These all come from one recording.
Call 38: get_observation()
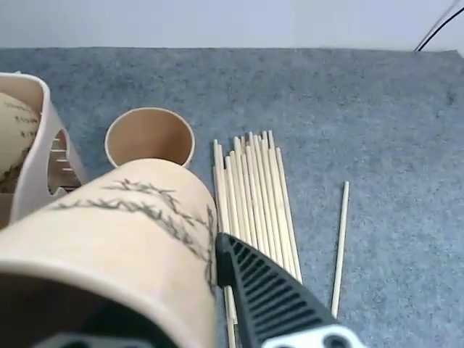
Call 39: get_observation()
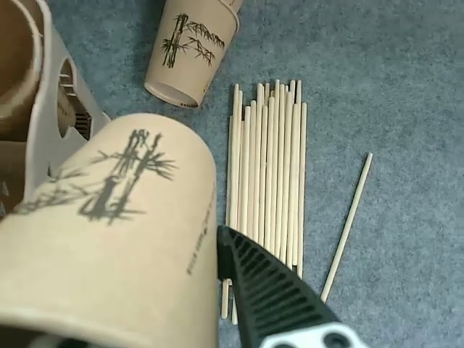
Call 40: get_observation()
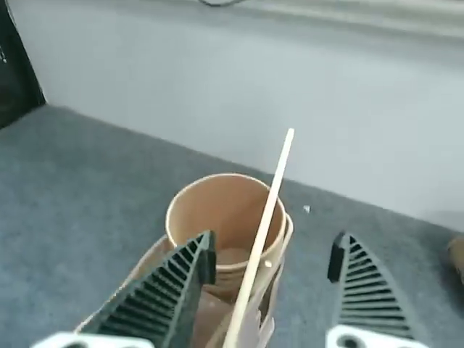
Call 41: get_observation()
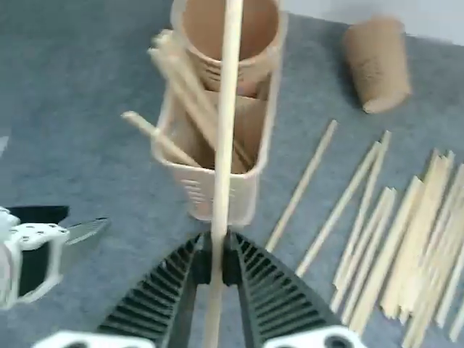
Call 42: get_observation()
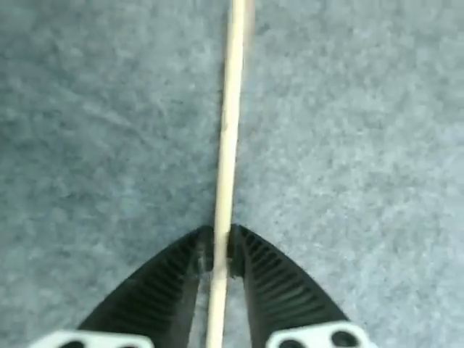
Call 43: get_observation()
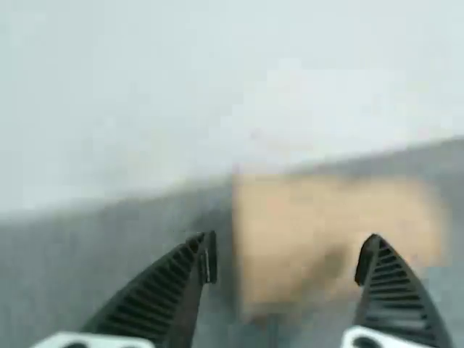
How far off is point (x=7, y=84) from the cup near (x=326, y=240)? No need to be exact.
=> 231 mm
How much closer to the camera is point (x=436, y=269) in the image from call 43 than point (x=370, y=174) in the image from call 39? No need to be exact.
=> 156 mm
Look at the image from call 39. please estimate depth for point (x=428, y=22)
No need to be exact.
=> 400 mm
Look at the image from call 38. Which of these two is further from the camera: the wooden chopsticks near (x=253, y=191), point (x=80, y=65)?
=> point (x=80, y=65)
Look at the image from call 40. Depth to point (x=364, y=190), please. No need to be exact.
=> 446 mm
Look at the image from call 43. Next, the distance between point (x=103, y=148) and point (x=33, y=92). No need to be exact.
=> 60 mm
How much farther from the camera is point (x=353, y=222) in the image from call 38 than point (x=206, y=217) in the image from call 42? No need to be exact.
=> 221 mm
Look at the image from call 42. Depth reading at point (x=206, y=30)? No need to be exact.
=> 135 mm
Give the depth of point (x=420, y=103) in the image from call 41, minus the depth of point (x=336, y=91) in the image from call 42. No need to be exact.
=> 267 mm
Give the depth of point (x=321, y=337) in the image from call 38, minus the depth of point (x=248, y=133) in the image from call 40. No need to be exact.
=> -418 mm
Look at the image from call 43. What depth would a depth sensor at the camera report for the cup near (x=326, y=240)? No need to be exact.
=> 171 mm
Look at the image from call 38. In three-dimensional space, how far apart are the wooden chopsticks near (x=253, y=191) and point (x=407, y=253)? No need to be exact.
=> 175 mm
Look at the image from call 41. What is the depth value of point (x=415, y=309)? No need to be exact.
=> 326 mm
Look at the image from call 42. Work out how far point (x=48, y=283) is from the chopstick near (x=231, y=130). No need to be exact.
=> 95 mm
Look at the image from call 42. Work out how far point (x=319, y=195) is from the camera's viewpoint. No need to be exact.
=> 146 mm
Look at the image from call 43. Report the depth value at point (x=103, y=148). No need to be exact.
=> 259 mm
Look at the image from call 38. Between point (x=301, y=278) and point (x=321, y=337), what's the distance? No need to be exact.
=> 259 mm
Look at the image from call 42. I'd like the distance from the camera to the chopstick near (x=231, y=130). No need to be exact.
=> 137 mm
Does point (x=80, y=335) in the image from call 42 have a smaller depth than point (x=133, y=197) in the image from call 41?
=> yes
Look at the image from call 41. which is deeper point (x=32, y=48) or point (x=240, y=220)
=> point (x=32, y=48)
